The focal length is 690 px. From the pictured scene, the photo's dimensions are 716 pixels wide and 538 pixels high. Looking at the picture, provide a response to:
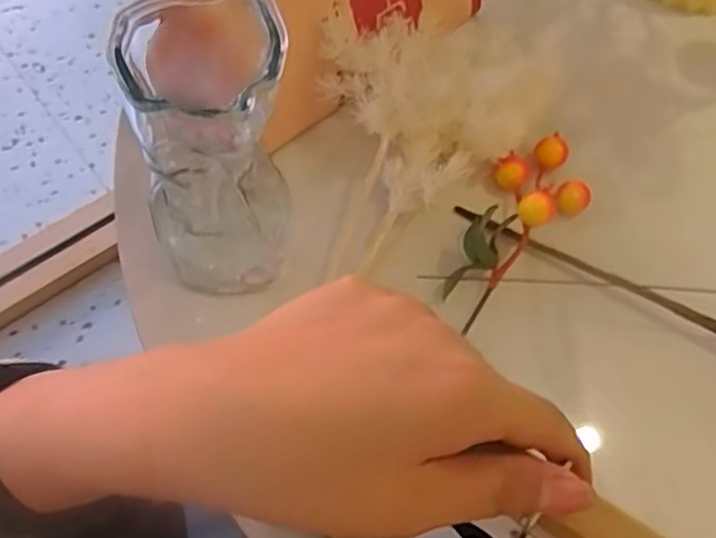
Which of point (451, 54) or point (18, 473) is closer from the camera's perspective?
point (18, 473)

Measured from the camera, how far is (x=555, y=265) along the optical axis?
0.392 metres

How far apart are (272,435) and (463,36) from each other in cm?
29.3

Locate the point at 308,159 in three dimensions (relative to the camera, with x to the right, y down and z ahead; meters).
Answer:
(-0.030, -0.065, 0.415)

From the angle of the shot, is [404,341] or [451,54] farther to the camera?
[451,54]

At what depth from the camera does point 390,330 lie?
20.9 centimetres

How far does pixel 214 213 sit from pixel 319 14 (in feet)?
0.431

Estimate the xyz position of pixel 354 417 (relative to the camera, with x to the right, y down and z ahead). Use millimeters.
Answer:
(-1, 40, 187)

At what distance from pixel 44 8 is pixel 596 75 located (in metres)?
1.313

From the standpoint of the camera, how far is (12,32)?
1.334 m

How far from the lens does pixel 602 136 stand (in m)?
0.437

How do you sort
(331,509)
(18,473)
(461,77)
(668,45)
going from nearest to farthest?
(331,509) → (18,473) → (461,77) → (668,45)

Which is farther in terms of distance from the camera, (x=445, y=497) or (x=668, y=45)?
(x=668, y=45)

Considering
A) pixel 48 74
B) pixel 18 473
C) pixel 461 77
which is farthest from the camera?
pixel 48 74

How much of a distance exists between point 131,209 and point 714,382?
12.85 inches

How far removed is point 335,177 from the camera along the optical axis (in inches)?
15.87

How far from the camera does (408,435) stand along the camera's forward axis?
0.189m

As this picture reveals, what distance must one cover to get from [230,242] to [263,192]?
3.3cm

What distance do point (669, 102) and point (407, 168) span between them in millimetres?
193

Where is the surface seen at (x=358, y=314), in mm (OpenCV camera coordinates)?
(0, 14, 214)

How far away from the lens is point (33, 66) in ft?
4.314

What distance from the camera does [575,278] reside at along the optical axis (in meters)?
0.387

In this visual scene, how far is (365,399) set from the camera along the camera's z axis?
0.189 meters
